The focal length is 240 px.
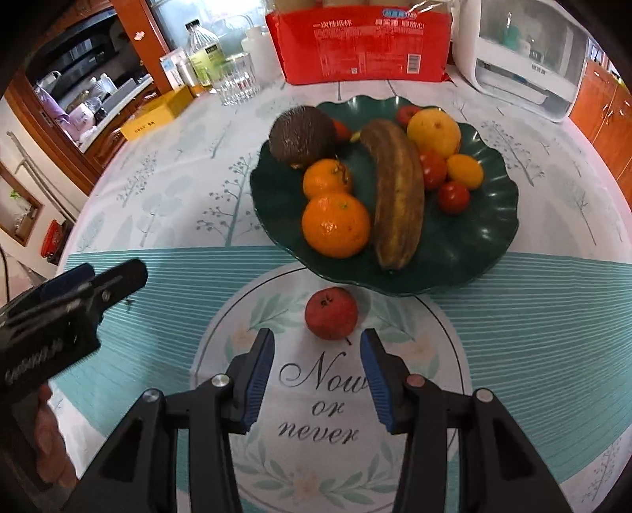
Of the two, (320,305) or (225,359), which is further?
(225,359)

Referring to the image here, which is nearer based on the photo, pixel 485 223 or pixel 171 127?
pixel 485 223

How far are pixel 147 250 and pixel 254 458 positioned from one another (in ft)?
0.766

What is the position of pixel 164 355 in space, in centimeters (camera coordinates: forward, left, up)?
(17.1, 13.2, -7.3)

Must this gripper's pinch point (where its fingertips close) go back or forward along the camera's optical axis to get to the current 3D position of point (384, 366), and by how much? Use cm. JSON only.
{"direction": "back", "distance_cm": 4.2}

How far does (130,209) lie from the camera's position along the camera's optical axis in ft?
0.872

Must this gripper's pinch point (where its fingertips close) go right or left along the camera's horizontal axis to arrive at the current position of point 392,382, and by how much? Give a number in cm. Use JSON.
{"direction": "right", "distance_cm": 2.6}

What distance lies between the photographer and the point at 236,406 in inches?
2.64

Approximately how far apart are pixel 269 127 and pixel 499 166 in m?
0.277

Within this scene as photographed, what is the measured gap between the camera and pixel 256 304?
17.7 centimetres

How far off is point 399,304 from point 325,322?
57mm

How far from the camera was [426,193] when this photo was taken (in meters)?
0.184

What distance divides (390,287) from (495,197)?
0.439 ft

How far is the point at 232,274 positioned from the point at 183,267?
0.057 metres

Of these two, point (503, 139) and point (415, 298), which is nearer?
point (415, 298)

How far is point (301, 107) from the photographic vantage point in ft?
0.576

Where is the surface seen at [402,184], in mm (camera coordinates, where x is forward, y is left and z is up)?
(140, -54, 55)

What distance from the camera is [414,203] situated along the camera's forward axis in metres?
0.140

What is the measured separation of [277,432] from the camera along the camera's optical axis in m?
0.137

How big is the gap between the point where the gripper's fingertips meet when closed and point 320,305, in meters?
0.021

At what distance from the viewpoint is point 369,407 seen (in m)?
0.136

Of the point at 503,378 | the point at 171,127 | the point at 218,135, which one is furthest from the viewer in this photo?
the point at 171,127

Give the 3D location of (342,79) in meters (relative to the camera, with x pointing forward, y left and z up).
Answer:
(0.308, -0.042, 0.320)

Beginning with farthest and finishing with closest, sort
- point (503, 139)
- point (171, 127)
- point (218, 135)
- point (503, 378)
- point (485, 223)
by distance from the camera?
point (171, 127)
point (218, 135)
point (503, 139)
point (485, 223)
point (503, 378)

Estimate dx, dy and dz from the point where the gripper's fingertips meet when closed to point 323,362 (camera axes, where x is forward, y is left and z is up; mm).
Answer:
(24, -3, -24)

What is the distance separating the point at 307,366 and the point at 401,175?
0.461 ft

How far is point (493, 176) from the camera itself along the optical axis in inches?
6.59
